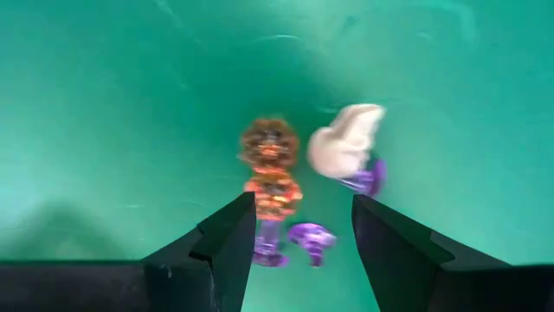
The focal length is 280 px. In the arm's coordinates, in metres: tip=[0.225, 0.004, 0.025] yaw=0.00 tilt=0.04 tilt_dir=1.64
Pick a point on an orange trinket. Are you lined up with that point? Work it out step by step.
Orange trinket: at (270, 169)
Spot straight below the gripper: (303, 189)
Gap right in the picture ≈ -0.014 m
Gap up in the picture ≈ 0.012 m
Picture right, in the arm's axes = (cos(yaw), sin(yaw)) = (cos(0.00), sin(0.00)) = (1.000, 0.000)
Picture up, in the arm's axes = (-sin(yaw), cos(yaw)) = (0.000, 1.000)
Move = gap right × picture right + gap up × picture up = -0.014 × (1.000, 0.000) + 0.012 × (0.000, 1.000) = (-0.014, 0.012) m
New position = tip + move = (0.225, 0.004) + (-0.014, 0.012) = (0.211, 0.016) m
Distance to move = √((-0.014)² + 0.012²) = 0.018 m
Lined up (within 0.02 m)? 0.018 < 0.02, so yes
